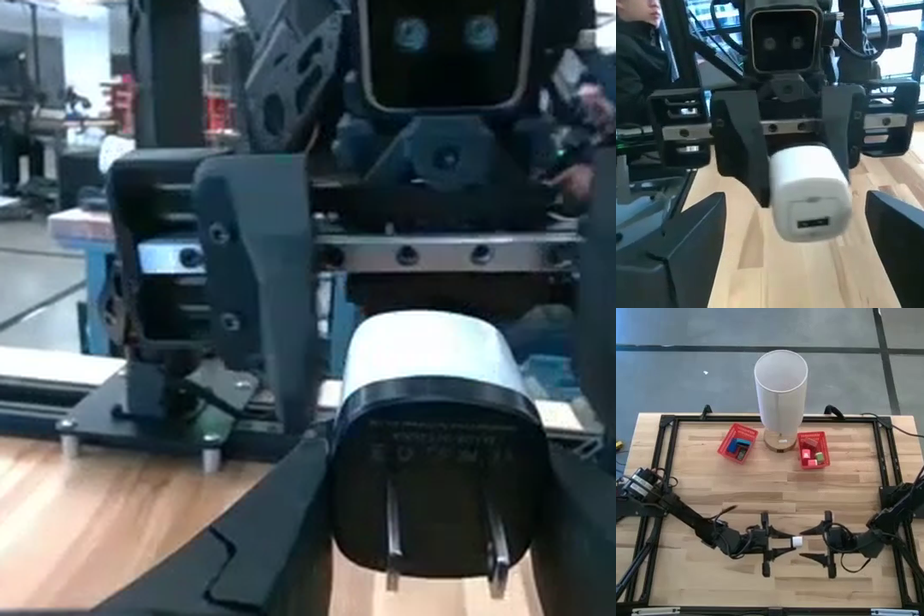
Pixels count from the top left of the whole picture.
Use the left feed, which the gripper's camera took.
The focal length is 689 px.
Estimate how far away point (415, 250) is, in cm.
18.2
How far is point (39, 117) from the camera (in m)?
4.294
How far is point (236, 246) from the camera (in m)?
0.170
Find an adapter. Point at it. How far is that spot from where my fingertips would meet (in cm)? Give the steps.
Where the fingertips would meet: at (427, 487), depth ~ 11.0 cm
Adapter: at (437, 458), depth ~ 9.3 cm
Ahead = object depth - fingertip depth = 9.3 - 11.0 = -1.7 cm
Right of the fingertips ~ 0.0 cm
Down from the fingertips ~ -0.7 cm
Straight-line distance = sqrt(ahead**2 + right**2 + down**2) = sqrt((-1.7)**2 + 0.0**2 + (-0.7)**2) = 1.8 cm
